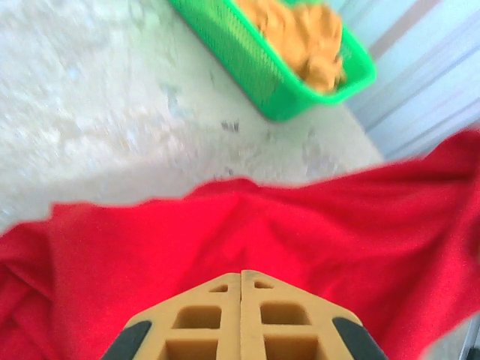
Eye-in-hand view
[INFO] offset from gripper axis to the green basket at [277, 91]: 5.2 cm to the right, 0.3 cm up
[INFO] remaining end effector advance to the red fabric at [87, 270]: 6.9 cm
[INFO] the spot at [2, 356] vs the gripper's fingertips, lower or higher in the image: lower
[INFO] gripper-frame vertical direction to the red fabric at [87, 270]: down
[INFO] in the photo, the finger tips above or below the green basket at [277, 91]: below
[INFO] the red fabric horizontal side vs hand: left
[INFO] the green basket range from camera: 39.7 cm
